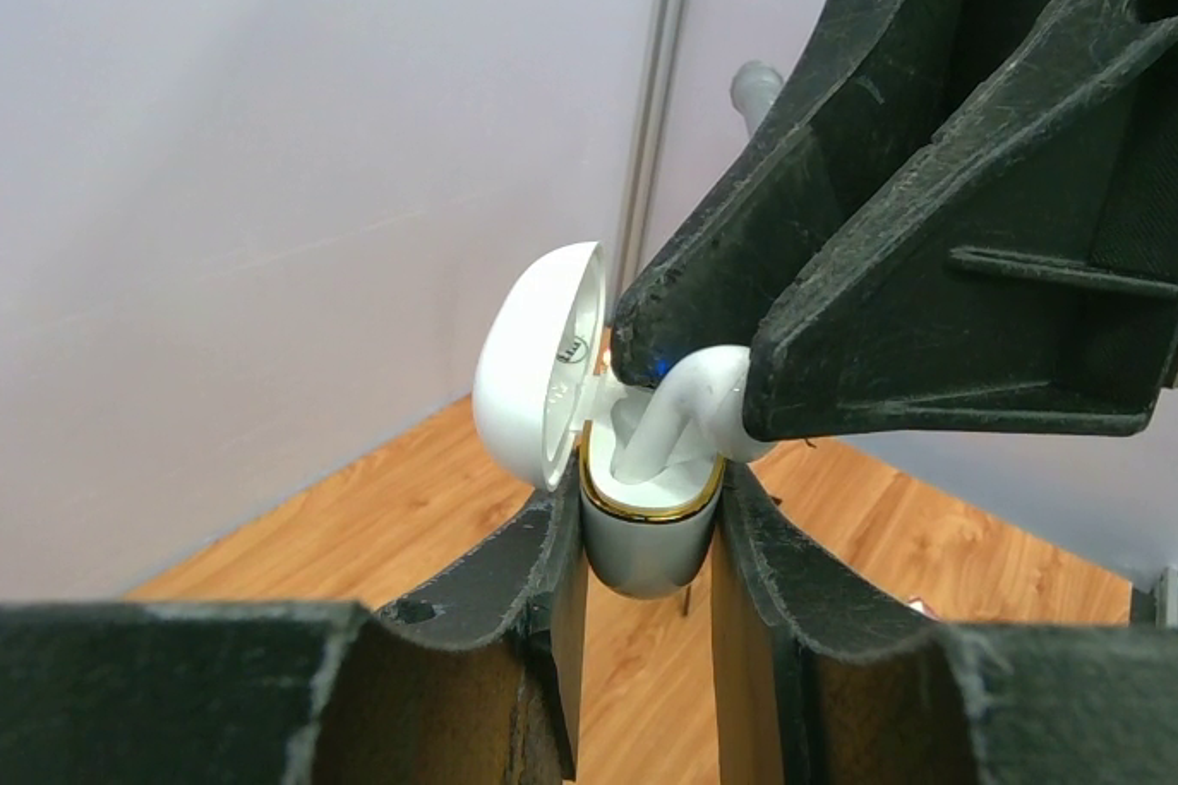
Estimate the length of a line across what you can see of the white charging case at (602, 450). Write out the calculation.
Actual size ≈ 5.4 cm
Edges: (509, 292), (683, 585)
Size in the image = sqrt((683 - 509)^2 + (585 - 292)^2) = 341 px
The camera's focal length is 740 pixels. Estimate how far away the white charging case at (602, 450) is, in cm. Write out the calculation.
Depth = focal length * actual size / size in the image = 740 * 5.4 / 341 = 11.7 cm
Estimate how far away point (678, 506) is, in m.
0.108
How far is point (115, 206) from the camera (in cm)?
45.2
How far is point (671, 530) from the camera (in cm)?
10.9
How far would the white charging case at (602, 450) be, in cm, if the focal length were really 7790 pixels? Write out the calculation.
Depth = focal length * actual size / size in the image = 7790 * 5.4 / 341 = 123.4 cm
